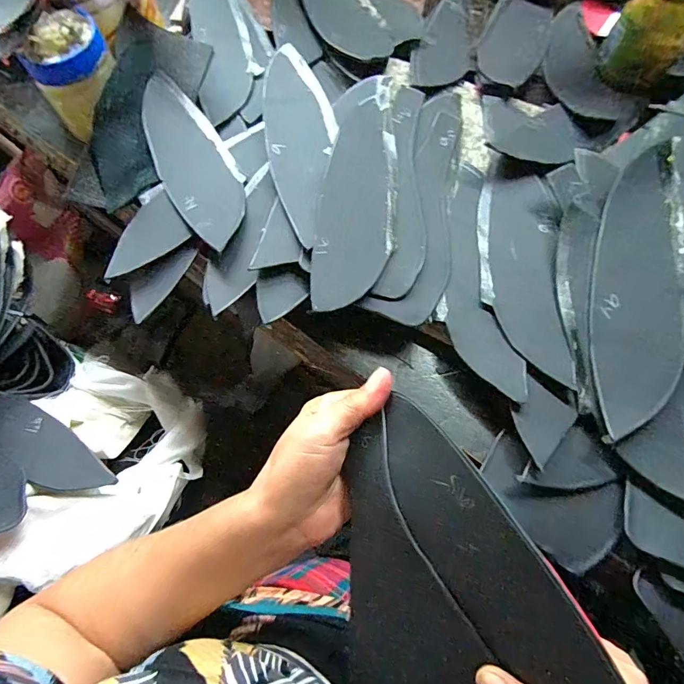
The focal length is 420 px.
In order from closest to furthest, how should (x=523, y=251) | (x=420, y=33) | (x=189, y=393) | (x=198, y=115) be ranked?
(x=523, y=251) < (x=198, y=115) < (x=420, y=33) < (x=189, y=393)

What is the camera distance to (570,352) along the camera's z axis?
32.7cm

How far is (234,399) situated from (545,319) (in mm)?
423

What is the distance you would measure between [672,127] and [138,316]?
48.0 centimetres

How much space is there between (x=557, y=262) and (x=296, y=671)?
14.00 inches

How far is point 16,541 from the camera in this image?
1.217 feet

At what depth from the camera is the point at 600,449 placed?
0.311 meters

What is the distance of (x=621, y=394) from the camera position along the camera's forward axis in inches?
12.23

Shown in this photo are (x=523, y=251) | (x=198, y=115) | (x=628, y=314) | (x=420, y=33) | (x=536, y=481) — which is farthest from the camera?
(x=420, y=33)

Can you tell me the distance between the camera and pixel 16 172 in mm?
627

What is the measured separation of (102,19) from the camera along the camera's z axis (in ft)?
1.417

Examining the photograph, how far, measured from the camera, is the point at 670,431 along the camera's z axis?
0.301m

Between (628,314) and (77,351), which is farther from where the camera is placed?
(77,351)

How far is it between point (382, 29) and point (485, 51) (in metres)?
0.116

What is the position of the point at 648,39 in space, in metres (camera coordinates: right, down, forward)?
(0.295, -0.288, 0.449)

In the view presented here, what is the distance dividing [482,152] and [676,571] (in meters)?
0.371

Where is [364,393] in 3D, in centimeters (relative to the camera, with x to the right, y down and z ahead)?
(1.3, 3.2, 24.7)

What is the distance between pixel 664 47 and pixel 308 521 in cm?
54.3

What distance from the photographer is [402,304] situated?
1.139 feet

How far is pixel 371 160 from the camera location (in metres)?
0.385

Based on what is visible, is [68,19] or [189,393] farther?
[189,393]

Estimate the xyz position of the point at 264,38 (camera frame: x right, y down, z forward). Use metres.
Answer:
(-0.085, -0.326, 0.487)

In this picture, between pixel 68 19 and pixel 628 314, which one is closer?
pixel 628 314
